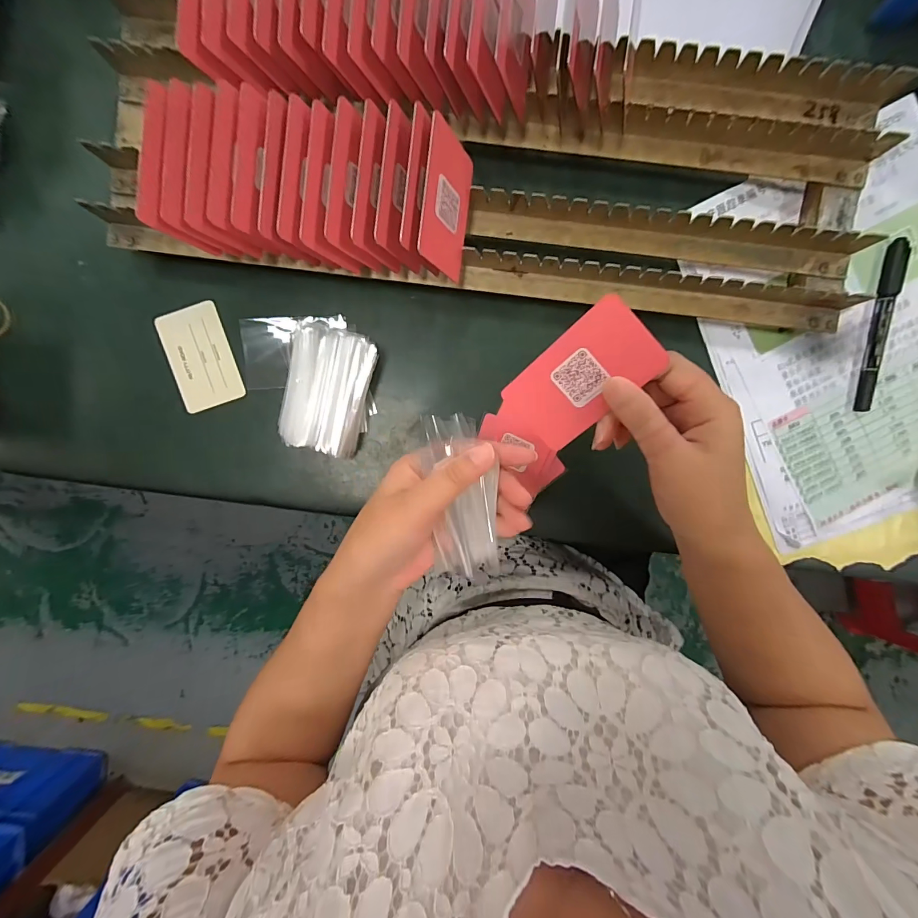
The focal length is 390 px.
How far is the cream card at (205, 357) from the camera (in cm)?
33.9
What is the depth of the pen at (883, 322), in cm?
32.1
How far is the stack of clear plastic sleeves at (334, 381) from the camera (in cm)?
32.3
